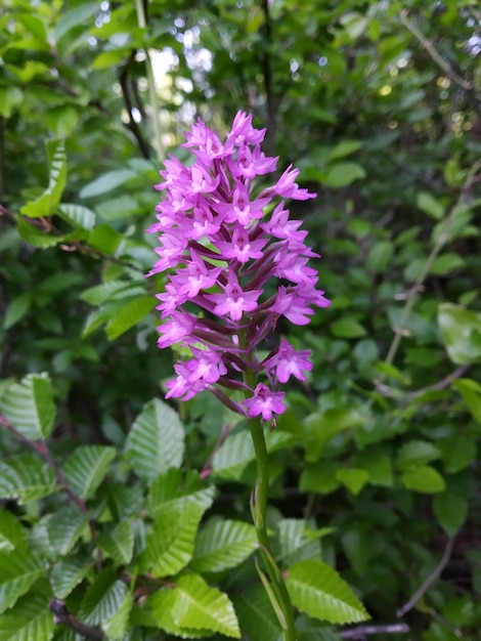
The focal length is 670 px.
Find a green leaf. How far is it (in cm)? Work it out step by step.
Location: (194, 609)
Edge pixels: (150, 598), (236, 620)
Size in the image = √((236 - 150)² + (620 - 598)²) = 89 px
True size ≈ 3.0 cm
Depth = focal length × true size / size in the image = 670 × 3.0 / 89 = 22.6 cm
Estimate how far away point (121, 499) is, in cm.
28.1
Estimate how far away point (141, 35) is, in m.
0.301
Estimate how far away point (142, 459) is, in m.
0.288
